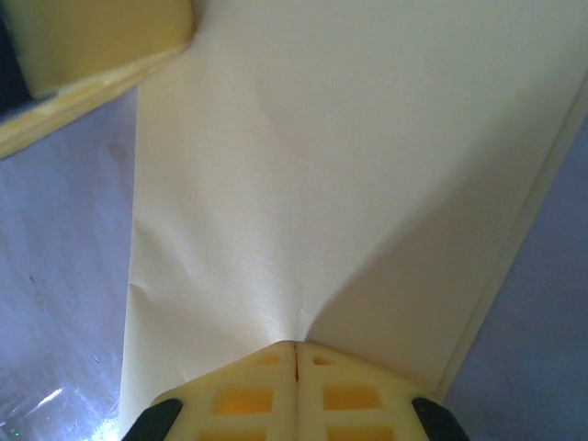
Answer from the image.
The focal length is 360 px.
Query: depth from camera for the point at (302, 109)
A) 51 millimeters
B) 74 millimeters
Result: B) 74 millimeters
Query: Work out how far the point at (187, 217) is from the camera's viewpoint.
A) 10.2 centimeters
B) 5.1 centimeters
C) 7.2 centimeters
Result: A) 10.2 centimeters
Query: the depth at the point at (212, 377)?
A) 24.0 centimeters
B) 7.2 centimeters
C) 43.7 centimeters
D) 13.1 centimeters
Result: B) 7.2 centimeters
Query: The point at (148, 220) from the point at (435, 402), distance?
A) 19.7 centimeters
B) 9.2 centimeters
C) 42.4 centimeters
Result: B) 9.2 centimeters
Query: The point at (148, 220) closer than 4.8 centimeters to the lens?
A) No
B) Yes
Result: A) No
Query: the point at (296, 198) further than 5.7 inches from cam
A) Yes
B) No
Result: B) No
